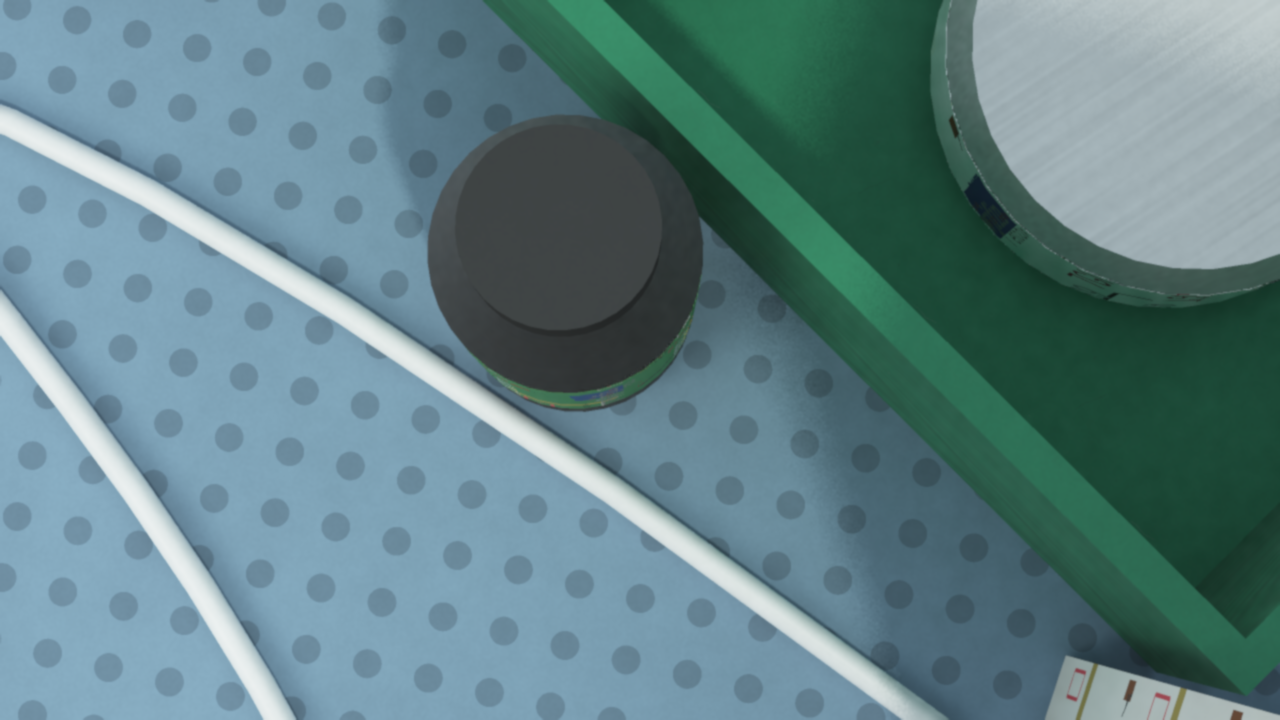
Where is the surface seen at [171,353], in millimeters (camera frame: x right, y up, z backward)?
(-87, 1, -503)

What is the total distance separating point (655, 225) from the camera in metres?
0.39

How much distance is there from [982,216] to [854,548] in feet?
0.21

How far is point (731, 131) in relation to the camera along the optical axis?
0.43 meters

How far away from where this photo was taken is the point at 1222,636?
42.4 cm

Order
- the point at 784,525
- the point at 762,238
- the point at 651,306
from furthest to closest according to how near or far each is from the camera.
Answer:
the point at 784,525, the point at 762,238, the point at 651,306

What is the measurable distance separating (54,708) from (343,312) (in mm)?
90

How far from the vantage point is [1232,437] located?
1.634ft

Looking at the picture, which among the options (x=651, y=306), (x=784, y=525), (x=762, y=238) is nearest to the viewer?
(x=651, y=306)

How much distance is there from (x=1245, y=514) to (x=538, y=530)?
5.10 inches

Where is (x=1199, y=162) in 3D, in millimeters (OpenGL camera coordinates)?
(96, 34, -466)

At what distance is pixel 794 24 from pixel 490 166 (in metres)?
0.12

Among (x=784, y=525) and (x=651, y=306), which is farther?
(x=784, y=525)

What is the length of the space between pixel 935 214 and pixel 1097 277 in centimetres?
4.0

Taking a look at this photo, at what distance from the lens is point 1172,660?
46.4cm

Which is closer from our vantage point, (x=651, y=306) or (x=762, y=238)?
(x=651, y=306)

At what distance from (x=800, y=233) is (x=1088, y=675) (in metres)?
0.10

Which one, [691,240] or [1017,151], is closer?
[691,240]

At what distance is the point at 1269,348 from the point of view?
499mm

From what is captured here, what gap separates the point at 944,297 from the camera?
500 millimetres

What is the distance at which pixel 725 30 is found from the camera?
0.50 m

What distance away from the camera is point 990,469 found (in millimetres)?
455

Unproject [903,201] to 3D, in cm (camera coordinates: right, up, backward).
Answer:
(4.9, 2.9, -50.1)
